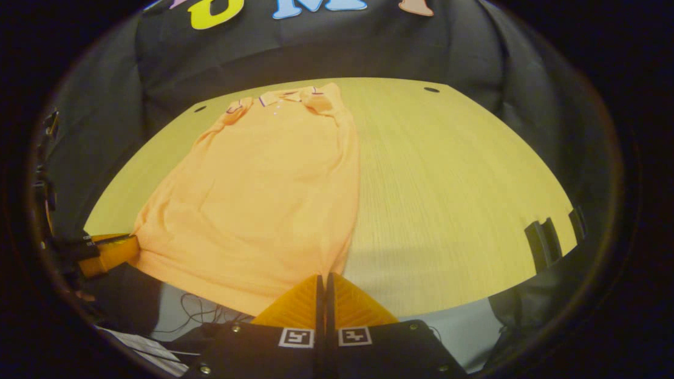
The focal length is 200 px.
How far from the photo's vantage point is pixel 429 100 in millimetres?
429

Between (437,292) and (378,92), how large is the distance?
536 mm

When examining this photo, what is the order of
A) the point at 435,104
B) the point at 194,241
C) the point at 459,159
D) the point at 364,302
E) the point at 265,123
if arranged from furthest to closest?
the point at 435,104
the point at 265,123
the point at 459,159
the point at 194,241
the point at 364,302

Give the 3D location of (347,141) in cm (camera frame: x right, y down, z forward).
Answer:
(1.7, -8.3, 29.0)

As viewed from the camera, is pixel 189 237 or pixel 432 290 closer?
pixel 432 290

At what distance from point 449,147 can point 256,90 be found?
2.193 ft

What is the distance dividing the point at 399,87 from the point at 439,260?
57.0 centimetres

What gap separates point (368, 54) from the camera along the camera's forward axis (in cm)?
54.7

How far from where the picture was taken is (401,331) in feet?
0.195

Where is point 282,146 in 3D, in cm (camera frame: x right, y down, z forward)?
(-8.4, -7.7, 29.0)

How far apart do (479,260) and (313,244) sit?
0.176 m

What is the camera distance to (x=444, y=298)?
12.7 centimetres

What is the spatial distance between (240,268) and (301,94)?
44.3cm

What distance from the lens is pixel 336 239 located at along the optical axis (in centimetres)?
17.7

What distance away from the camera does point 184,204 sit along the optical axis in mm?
204

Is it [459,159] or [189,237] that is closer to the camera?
[189,237]

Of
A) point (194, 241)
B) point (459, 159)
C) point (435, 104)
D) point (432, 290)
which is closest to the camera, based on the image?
point (432, 290)

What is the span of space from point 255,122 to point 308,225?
1.009 ft

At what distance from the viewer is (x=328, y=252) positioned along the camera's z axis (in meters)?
0.166

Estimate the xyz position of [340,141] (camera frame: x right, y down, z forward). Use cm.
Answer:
(0.6, -8.3, 29.1)

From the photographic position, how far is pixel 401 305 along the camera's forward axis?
12.9 cm

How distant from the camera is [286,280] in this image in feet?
0.485

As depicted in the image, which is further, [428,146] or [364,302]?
[428,146]
